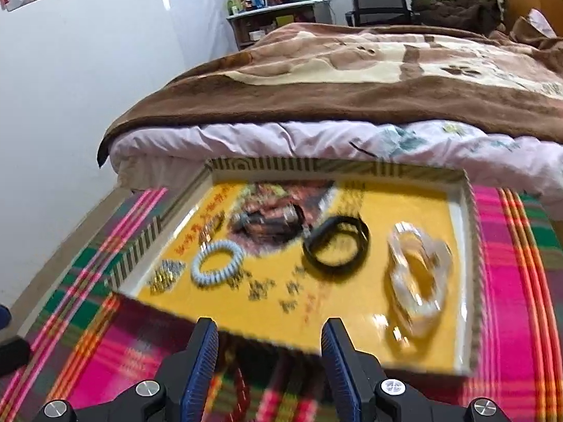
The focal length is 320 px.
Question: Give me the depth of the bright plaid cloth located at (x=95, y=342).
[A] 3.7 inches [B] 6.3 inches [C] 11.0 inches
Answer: [C]

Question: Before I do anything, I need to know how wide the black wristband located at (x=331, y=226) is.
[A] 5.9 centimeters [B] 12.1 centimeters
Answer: [A]

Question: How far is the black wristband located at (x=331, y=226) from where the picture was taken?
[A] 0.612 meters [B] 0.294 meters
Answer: [B]

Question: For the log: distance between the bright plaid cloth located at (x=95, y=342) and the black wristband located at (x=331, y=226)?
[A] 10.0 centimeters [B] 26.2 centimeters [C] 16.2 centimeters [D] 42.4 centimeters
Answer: [B]

